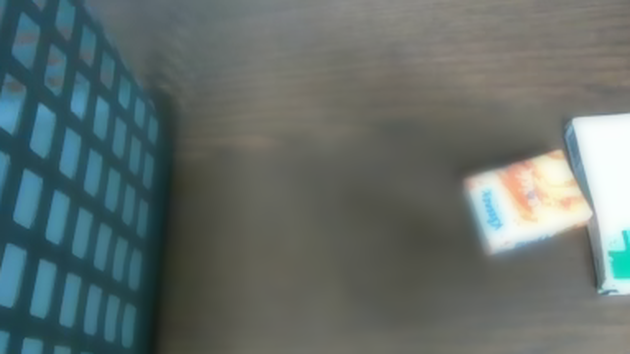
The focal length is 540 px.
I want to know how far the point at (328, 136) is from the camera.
44.1 cm

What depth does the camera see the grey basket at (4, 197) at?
24.9 cm

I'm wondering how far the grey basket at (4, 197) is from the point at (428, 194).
26.5 cm

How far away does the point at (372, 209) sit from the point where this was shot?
40.3 cm

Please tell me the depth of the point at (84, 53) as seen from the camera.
32.9 cm

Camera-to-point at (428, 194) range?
39.7 cm

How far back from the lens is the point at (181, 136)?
47.6 cm

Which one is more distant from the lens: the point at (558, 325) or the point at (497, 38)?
the point at (497, 38)

